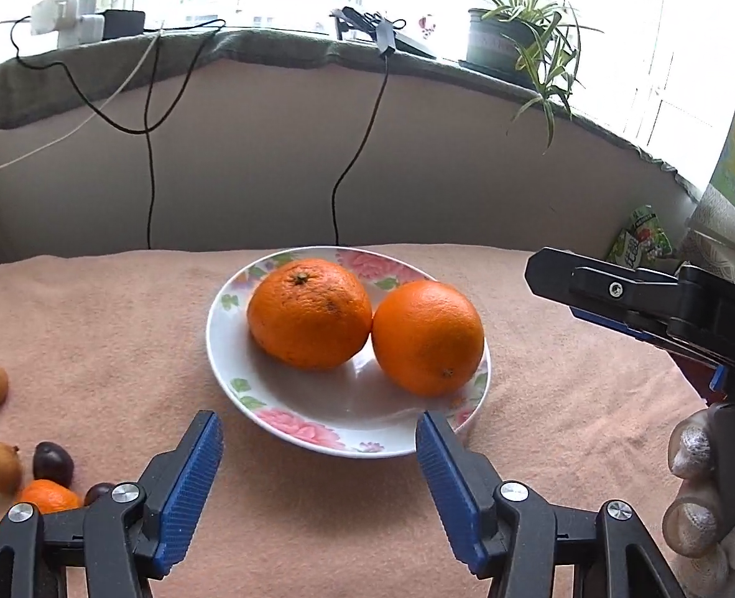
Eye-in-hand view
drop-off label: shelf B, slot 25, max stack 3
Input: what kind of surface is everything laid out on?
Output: peach-coloured fabric
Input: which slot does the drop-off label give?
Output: slot 25
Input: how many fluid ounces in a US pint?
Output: 16 fl oz
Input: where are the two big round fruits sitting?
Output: The two big oranges are side by side on the floral plate.
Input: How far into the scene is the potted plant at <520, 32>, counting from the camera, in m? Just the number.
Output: 0.415
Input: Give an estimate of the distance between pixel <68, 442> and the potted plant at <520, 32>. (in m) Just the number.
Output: 0.657
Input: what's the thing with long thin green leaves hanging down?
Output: a potted plant
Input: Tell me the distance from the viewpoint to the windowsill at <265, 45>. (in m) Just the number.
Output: 0.338
